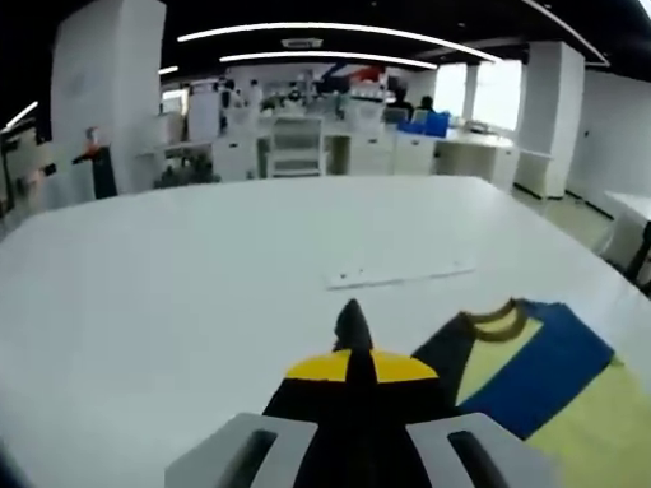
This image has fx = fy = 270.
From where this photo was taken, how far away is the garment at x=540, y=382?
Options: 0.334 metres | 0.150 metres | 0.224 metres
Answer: 0.224 metres
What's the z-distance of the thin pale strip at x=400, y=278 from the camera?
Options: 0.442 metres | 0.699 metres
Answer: 0.442 metres
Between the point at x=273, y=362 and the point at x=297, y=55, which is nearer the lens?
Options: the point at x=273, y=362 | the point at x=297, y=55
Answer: the point at x=273, y=362
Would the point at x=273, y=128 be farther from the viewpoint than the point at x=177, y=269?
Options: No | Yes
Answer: Yes
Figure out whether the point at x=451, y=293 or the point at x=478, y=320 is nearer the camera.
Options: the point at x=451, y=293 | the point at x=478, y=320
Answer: the point at x=478, y=320
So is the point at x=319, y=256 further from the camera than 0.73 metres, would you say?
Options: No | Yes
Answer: No
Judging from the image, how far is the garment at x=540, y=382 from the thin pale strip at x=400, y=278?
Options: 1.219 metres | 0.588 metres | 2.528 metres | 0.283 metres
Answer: 0.283 metres
